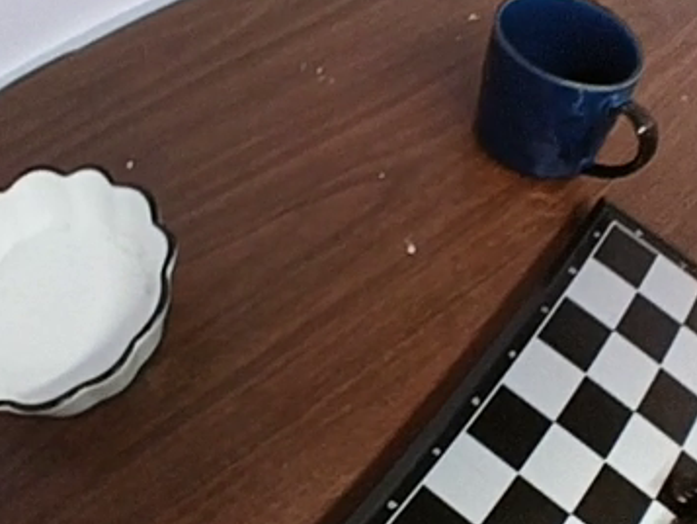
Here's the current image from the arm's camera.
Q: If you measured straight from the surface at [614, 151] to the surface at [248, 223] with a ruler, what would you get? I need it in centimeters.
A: About 24.4cm
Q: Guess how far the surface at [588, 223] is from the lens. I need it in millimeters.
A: About 360mm
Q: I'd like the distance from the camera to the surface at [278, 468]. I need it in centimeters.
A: About 29.7cm
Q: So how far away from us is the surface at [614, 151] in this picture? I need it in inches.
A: About 16.3in
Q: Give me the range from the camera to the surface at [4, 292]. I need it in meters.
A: About 0.327m
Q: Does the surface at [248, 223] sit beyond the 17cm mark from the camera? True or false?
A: True
